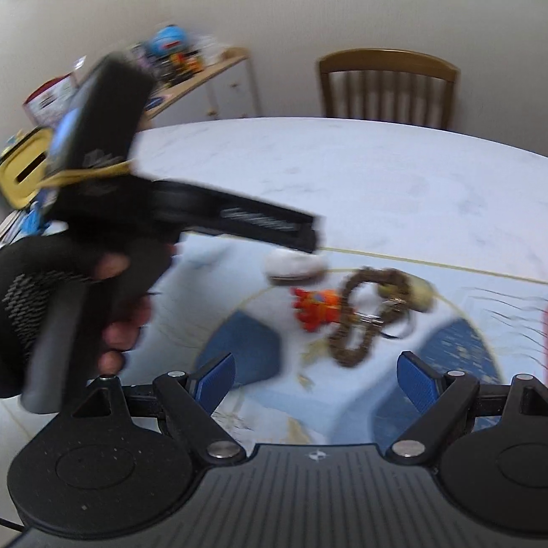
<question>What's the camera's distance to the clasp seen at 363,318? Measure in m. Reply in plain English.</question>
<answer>From the lens, the clasp seen at 363,318 is about 0.25 m away.</answer>
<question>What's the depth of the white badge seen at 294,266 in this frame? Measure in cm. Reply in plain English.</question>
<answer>From the viewpoint of this photo, the white badge seen at 294,266 is 27 cm away.</answer>
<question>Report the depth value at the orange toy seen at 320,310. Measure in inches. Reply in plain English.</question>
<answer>Seen from the camera, the orange toy seen at 320,310 lies at a depth of 10 in.</answer>
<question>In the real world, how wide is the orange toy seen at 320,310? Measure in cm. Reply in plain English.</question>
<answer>The estimated width of the orange toy seen at 320,310 is 4 cm.</answer>
